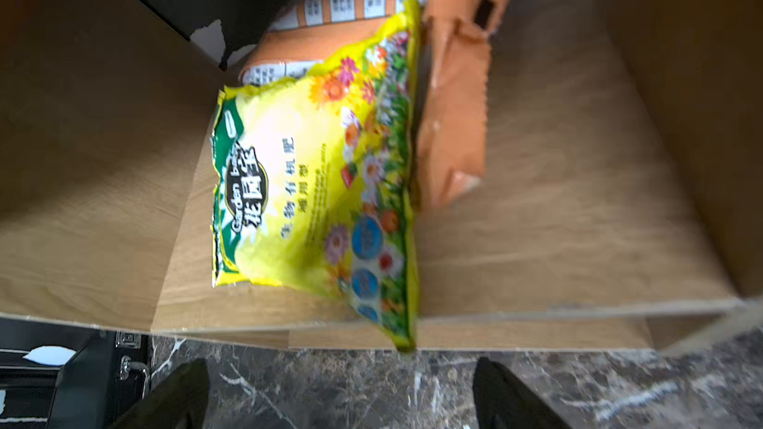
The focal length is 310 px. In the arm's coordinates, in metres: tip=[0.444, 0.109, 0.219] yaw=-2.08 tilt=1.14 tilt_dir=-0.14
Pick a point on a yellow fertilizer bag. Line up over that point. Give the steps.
Yellow fertilizer bag: pixel (310, 139)
Where the gripper would land: (393, 380)
Offset right in the image ≈ -0.009 m
Offset up in the image ≈ 0.086 m
Image right, in the arm's axes = (cos(yaw), sin(yaw)) = (cos(-2.08), sin(-2.08)) = (-0.487, -0.873)
Image up, in the arm's axes = (-sin(yaw), cos(yaw)) = (0.873, -0.487)
Move = offset right * image right + offset up * image up = -0.009 * (-0.487, -0.873) + 0.086 * (0.873, -0.487) = (0.079, -0.034) m
New position = tip + move = (0.444, 0.109) + (0.079, -0.034) = (0.523, 0.075) m
Length of the move = sqrt(0.079^2 + (-0.034)^2) = 0.086 m
Lined up before moving (within 0.02 m)? 0.086 >= 0.02, so no
